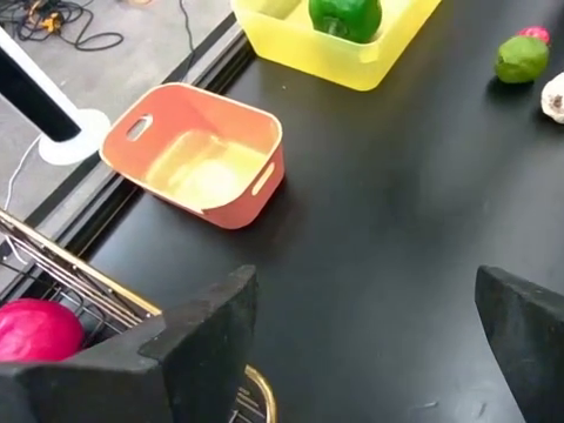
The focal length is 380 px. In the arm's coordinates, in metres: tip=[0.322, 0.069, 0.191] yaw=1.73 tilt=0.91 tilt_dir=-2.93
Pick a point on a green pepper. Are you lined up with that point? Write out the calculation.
Green pepper: at (346, 18)
Going straight down, the gripper lands at: (370, 384)
Error right in the image: about -0.007 m
Error up in the image: about 0.352 m
Image right, in the arm's axes = (cos(yaw), sin(yaw)) = (cos(1.73), sin(1.73)) = (-0.159, 0.987)
Image up, in the arm's axes = (-sin(yaw), cos(yaw)) = (-0.987, -0.159)
Move = error right * image right + error up * image up = -0.007 * (-0.159, 0.987) + 0.352 * (-0.987, -0.159) = (-0.346, -0.063) m
Target = tip + move = (0.322, 0.069) + (-0.346, -0.063) = (-0.024, 0.006) m
Distance to move = sqrt((-0.346)^2 + (-0.063)^2) = 0.352 m
Lined up (within 0.02 m)? 0.352 >= 0.02, so no
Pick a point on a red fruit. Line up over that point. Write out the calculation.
Red fruit: at (534, 31)
Going straight down, the gripper lands at: (370, 384)
Error right in the image: about 0.189 m
Error up in the image: about 0.332 m
Image right, in the arm's axes = (cos(yaw), sin(yaw)) = (cos(1.73), sin(1.73)) = (-0.159, 0.987)
Image up, in the arm's axes = (-sin(yaw), cos(yaw)) = (-0.987, -0.159)
Move = error right * image right + error up * image up = 0.189 * (-0.159, 0.987) + 0.332 * (-0.987, -0.159) = (-0.358, 0.134) m
Target = tip + move = (0.322, 0.069) + (-0.358, 0.134) = (-0.036, 0.203) m
Distance to move = sqrt((-0.358)^2 + 0.134^2) = 0.382 m
Lined up already (within 0.02 m)? 0.382 >= 0.02, so no
